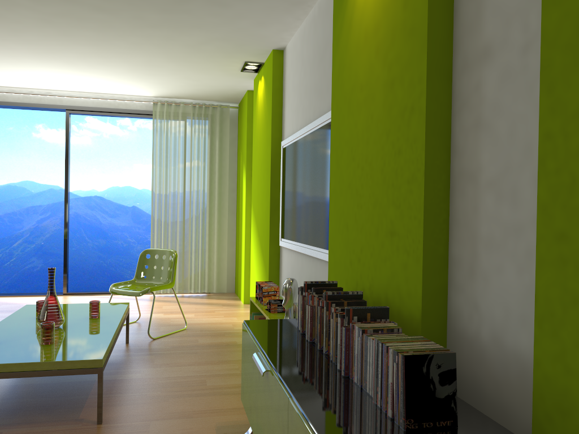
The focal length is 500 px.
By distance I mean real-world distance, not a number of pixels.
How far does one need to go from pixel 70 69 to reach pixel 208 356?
3.51 metres

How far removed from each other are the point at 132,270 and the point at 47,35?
9031mm

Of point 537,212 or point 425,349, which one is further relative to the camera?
point 425,349

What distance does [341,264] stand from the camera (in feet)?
8.66

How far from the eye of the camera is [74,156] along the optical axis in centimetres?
1225

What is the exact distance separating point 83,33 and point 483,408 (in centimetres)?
419

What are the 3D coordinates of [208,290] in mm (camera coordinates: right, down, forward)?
(-1104, 996, 6824)

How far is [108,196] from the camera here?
12.5 m

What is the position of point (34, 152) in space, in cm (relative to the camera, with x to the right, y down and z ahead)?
(-605, -152, 1188)

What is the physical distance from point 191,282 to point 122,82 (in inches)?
107

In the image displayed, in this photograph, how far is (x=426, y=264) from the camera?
1.79 meters

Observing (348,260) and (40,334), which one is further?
(40,334)

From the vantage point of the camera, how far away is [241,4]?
361cm

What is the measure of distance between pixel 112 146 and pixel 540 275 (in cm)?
1252

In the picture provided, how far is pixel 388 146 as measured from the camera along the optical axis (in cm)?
208

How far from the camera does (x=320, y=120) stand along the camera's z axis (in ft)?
10.8

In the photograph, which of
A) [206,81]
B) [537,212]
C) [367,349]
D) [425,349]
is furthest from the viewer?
[206,81]

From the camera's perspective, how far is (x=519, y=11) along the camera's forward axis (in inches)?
57.3

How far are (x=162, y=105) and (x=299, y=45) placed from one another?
126 inches

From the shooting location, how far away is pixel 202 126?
6794mm

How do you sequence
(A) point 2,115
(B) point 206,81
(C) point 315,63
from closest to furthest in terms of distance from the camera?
(C) point 315,63 → (B) point 206,81 → (A) point 2,115

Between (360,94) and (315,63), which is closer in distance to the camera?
(360,94)

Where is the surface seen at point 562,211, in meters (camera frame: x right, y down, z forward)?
(0.62, -0.01, 1.15)
